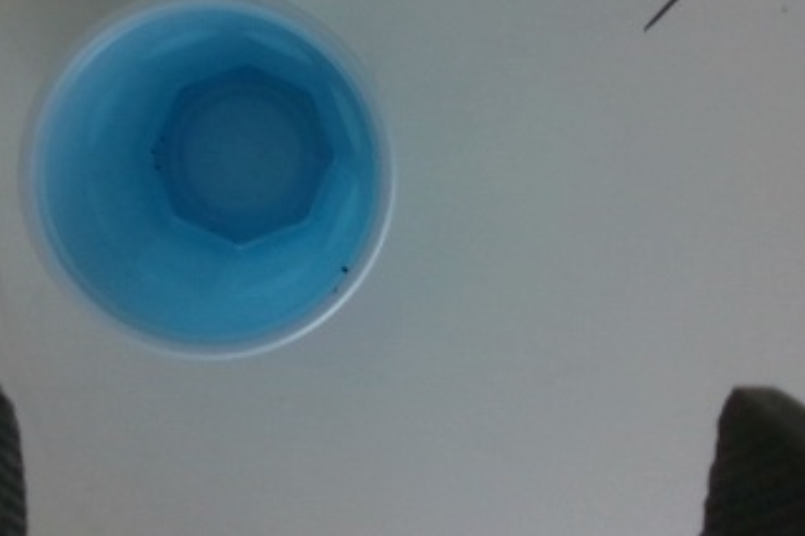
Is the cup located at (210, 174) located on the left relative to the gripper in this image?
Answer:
Yes.
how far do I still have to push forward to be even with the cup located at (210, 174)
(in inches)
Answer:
About 7.1 inches along the axis.
